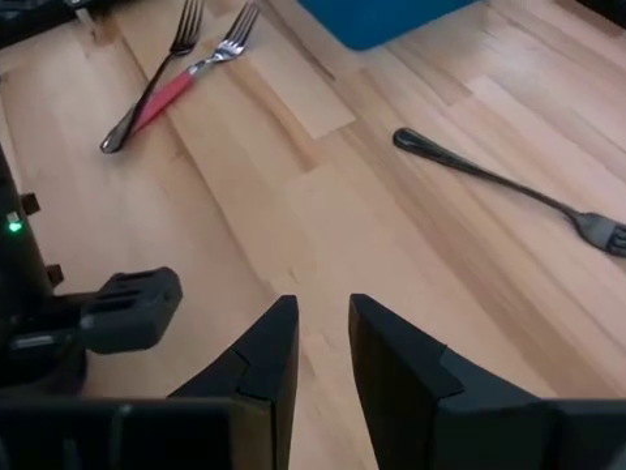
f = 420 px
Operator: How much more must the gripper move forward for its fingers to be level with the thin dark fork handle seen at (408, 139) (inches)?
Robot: 9.5 inches
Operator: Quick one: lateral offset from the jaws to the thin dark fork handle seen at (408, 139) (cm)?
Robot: right: 8.4 centimetres
